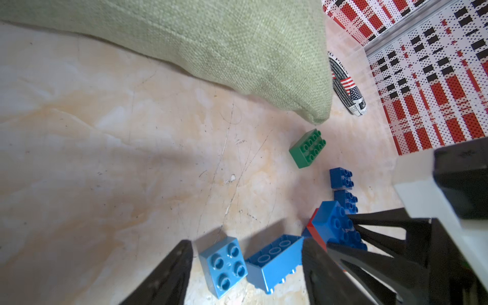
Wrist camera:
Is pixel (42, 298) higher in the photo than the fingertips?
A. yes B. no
B
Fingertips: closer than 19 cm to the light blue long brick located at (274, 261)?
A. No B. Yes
B
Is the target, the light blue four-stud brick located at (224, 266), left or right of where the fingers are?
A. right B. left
B
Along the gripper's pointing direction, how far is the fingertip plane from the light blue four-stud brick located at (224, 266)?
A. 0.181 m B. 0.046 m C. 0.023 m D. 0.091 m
C
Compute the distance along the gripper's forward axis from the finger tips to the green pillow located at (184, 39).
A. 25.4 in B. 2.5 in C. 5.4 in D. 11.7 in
B
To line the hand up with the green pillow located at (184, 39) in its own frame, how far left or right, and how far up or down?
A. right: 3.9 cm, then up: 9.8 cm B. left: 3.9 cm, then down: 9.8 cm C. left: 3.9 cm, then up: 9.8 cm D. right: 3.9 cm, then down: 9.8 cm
C
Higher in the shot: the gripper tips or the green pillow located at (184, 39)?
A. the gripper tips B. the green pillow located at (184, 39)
B
